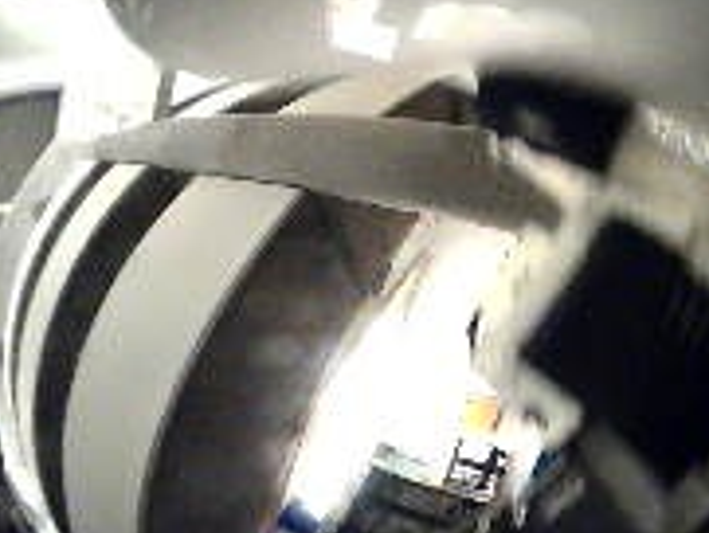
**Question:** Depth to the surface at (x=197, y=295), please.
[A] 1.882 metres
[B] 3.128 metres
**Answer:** A

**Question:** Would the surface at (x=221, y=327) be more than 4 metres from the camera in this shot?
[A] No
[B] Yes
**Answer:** A

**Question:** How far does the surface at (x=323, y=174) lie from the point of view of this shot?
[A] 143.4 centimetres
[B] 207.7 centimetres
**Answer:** B

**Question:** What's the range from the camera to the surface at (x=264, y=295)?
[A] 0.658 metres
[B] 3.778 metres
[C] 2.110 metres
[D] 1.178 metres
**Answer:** C

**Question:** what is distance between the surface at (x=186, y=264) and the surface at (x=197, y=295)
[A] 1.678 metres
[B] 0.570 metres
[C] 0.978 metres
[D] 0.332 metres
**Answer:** D

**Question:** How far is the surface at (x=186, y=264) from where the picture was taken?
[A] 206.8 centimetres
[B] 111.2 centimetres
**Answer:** A

